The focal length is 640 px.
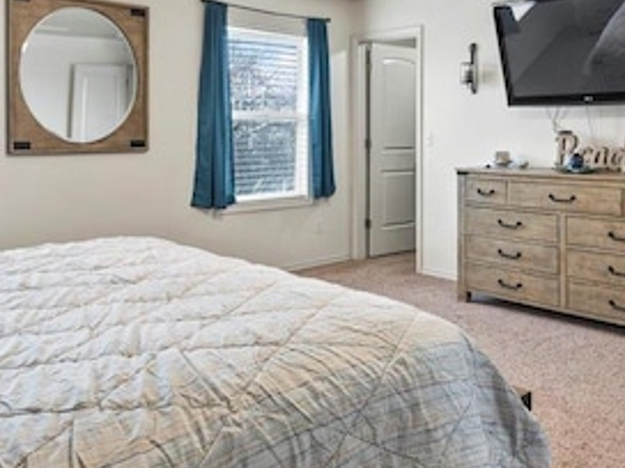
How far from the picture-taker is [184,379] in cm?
131

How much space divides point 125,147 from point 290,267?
1701mm

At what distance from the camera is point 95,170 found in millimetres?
4221

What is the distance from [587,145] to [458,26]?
1373 millimetres

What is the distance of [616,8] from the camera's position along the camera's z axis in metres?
3.53

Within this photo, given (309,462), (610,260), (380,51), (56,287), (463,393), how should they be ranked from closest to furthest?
1. (309,462)
2. (463,393)
3. (56,287)
4. (610,260)
5. (380,51)

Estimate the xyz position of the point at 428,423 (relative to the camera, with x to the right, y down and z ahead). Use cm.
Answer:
(26, 40, 146)

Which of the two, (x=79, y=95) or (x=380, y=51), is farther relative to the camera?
(x=380, y=51)

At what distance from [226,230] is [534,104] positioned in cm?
240

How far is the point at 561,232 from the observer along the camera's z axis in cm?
385

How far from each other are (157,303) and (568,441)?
167 centimetres

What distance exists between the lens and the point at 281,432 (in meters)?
1.25

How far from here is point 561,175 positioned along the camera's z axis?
381cm

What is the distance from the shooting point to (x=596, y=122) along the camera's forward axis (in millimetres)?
4052

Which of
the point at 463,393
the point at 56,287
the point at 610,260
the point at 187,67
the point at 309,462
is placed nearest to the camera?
the point at 309,462

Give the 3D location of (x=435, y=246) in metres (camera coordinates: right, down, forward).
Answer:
(1.01, 0.08, 5.20)

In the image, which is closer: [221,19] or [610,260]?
[610,260]

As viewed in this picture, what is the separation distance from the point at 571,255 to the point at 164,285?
269 centimetres

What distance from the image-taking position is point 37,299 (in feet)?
6.34

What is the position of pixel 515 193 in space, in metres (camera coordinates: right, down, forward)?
(1.32, -0.27, 4.06)

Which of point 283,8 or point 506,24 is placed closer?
point 506,24

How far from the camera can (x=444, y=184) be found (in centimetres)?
504

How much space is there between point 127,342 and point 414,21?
416 centimetres
